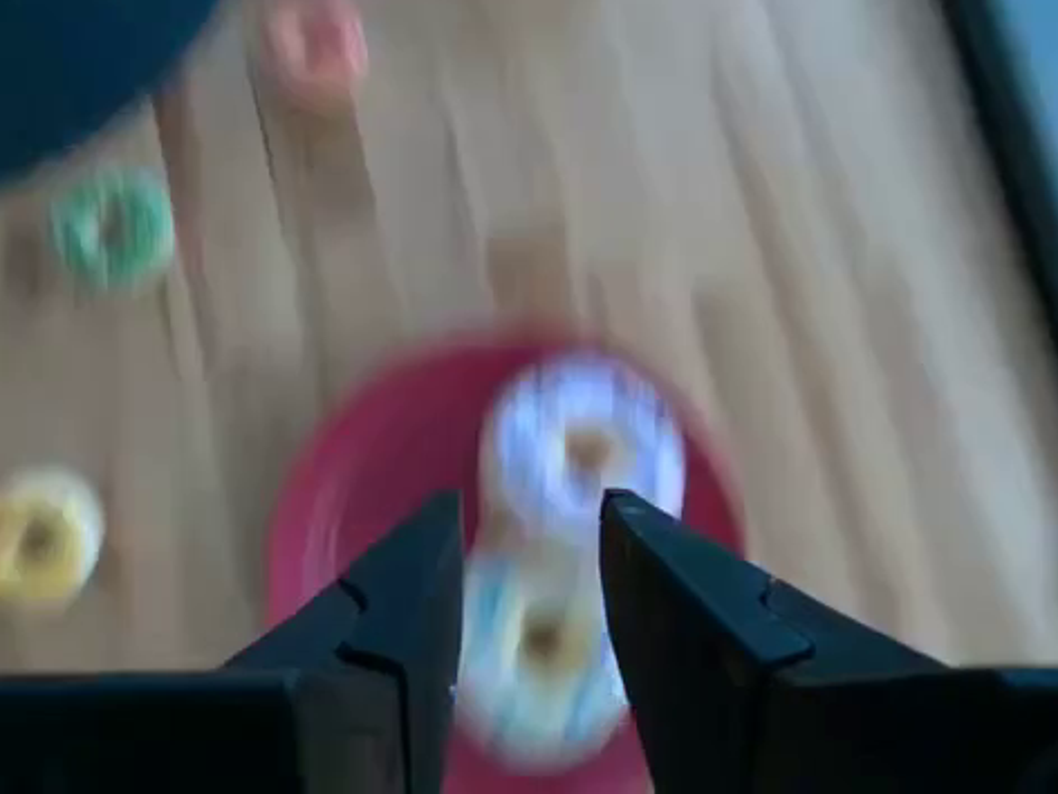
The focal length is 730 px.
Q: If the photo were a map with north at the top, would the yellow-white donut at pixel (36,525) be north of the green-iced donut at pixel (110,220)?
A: No
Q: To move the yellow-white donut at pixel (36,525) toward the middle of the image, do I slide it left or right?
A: Right
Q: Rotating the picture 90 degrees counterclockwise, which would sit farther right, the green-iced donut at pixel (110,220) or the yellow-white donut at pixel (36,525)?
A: The yellow-white donut
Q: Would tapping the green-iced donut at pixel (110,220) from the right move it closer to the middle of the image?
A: No
